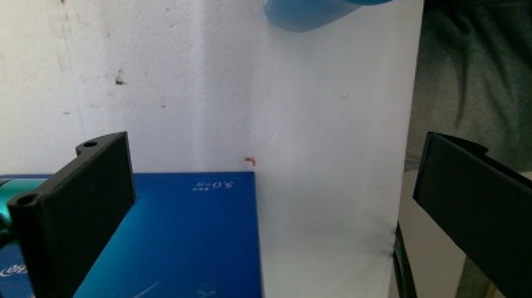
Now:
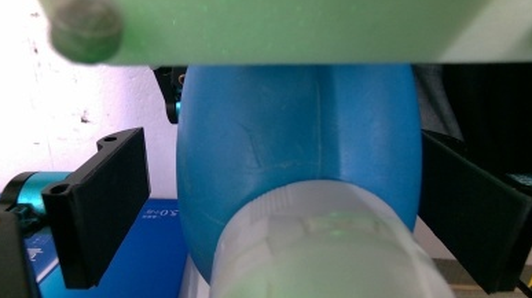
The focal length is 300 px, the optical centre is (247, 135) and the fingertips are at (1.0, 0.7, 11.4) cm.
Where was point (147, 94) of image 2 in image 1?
[191, 45]
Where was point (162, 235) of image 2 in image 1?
[221, 206]
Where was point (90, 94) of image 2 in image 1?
[125, 49]
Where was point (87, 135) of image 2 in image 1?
[123, 99]
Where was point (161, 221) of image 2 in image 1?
[215, 193]
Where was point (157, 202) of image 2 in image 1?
[207, 175]
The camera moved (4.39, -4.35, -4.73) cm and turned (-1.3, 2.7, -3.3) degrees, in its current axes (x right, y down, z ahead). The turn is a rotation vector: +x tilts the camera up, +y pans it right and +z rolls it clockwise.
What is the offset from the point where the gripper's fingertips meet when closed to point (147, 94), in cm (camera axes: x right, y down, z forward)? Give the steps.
Match in image 1: (191, 45)
Lens distortion: small
Corrected for the turn = (191, 45) rotated by (1.3, -2.7, 3.3) degrees = (181, 33)
Disparity in y = 33 - 94 = -61 px
Pixels from centre = 33 - 135 = -102 px
Depth = (focal length · move down - pixels from centre · move ahead) / disparity = (300 · (-4.35) - (-102) · (-4.73)) / (-61) = (-1305 - 482.46) / (-61) = -1787.46 / (-61) = 29.3 cm
Right of the camera = (x - centre x) · depth / focal length = (147 - 247) · 29.3 / 300 = -9.8 cm
Down from the camera = (y - centre y) · depth / focal length = (94 - 135) · 29.3 / 300 = -4.0 cm
From the fingertips = (right, down, depth) - fingertips = (-9.8, -4.0, 29.3) - (1.0, 0.7, 11.4) = (-10.8, -4.7, 17.9) cm
If I closed now, would that point be between the fingertips? no
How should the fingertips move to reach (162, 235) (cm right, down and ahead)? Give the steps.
Match in image 1: (221, 206)
Lens distortion: small
Corrected for the turn = (221, 206) rotated by (1.3, -2.7, 3.3) degrees = (203, 197)
Disparity in x = 203 - 162 = 41 px
Pixels from centre = 203 - 247 = -44 px
Depth = (focal length · move right - pixels from centre · move ahead) / disparity = (300 · 4.39 - (-44) · (-4.73)) / 41 = (1317 - 208.12) / 41 = 1108.88 / 41 = 27.0 cm
Right of the camera = (x - centre x) · depth / focal length = (162 - 247) · 27.0 / 300 = -7.7 cm
Down from the camera = (y - centre y) · depth / focal length = (235 - 135) · 27.0 / 300 = 9.0 cm
From the fingertips = (right, down, depth) - fingertips = (-7.7, 9.0, 27.0) - (1.0, 0.7, 11.4) = (-8.7, 8.3, 15.6) cm
If I closed now, would that point be between the fingertips? no
